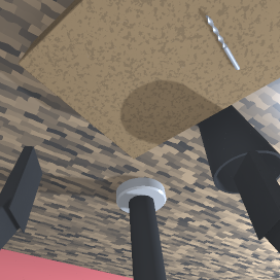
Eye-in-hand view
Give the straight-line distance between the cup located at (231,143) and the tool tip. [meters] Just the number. 0.163
